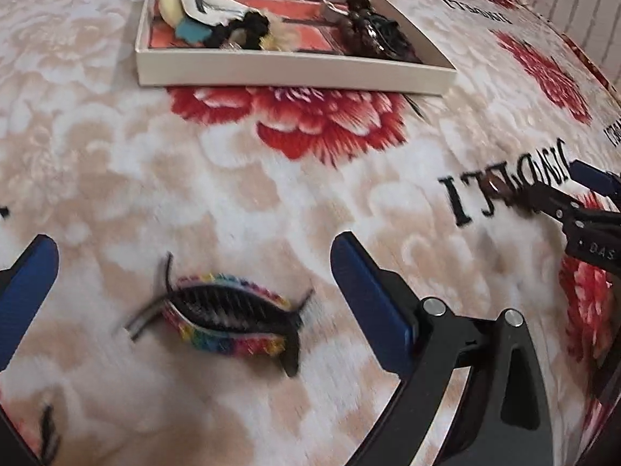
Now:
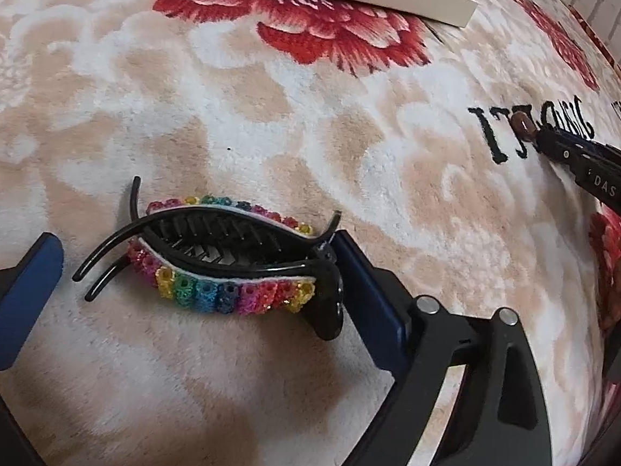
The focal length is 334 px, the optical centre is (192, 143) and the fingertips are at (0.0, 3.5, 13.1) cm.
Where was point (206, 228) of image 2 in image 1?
[216, 298]
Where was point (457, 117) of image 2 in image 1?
[426, 191]
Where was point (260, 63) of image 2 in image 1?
[257, 161]
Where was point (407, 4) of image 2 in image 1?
[390, 85]
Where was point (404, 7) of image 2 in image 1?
[387, 87]
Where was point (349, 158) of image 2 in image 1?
[324, 238]
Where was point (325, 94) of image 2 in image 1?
[309, 185]
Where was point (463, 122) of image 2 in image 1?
[431, 195]
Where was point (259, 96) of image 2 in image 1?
[256, 191]
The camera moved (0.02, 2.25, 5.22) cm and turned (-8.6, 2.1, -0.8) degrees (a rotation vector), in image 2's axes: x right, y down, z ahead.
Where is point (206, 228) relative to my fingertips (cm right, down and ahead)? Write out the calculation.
Match in image 1: (216, 298)
Lens distortion: too large to triangulate
Depth by eye ≈ 10.5 cm
Right of the camera = (x − centre x) × depth ÷ focal length = (206 − 192) × 10.5 ÷ 334 = 0.4 cm
Down from the camera = (y − centre y) × depth ÷ focal length = (228 − 143) × 10.5 ÷ 334 = 2.7 cm
Offset = (right, down, depth) − fingertips = (0.4, 2.7, 10.5) − (0.0, 3.5, 13.1) = (0.4, -0.8, -2.6) cm
Between the fingers? maybe
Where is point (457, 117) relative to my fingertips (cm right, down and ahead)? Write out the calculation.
Match in image 1: (426, 191)
Lens distortion: too large to triangulate
Depth by eye ≈ 15.9 cm
Right of the camera ≈ 16.6 cm
Down from the camera ≈ -1.6 cm
Offset = (right, down, depth) − fingertips = (16.6, -1.6, 15.9) − (0.0, 3.5, 13.1) = (16.6, -5.1, 2.8) cm
Between the fingers? no
